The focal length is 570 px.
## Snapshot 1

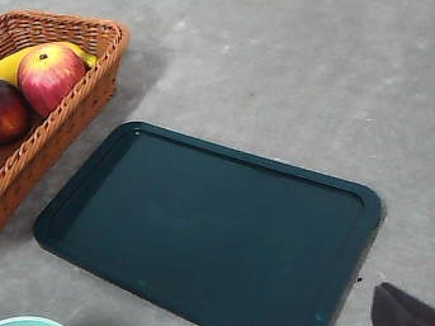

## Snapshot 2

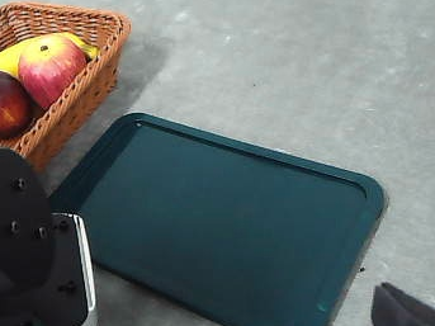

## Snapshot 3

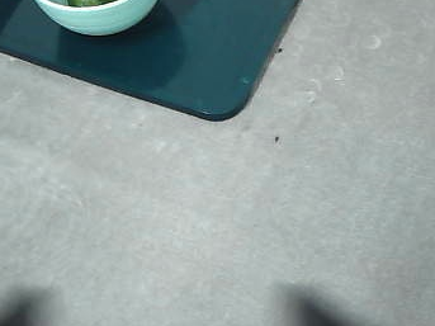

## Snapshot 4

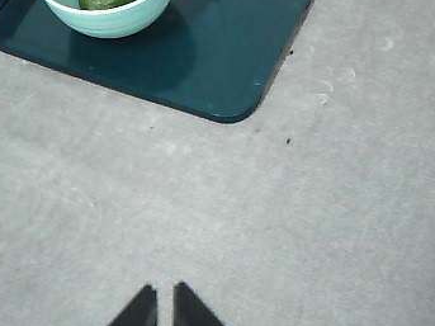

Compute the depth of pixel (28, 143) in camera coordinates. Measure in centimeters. 43.3
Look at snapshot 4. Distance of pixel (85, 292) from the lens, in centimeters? 37.0
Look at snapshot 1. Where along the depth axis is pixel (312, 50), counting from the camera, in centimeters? 62.4
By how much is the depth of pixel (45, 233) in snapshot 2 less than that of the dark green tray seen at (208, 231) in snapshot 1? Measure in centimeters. 20.8
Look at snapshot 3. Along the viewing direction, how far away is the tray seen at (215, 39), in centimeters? 47.3
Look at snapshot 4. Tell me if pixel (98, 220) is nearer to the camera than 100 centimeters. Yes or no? yes
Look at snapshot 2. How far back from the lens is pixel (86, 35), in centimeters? 61.7
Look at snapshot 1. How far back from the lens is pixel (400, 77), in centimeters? 57.4
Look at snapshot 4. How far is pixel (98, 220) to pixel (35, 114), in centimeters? 11.2
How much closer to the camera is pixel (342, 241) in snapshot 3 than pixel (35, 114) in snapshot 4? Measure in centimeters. 6.5
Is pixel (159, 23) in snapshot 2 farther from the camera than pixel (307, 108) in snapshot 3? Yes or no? yes
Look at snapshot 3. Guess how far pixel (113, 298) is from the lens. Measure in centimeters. 36.5
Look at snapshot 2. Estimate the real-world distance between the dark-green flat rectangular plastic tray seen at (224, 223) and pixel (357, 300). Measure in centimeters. 11.7
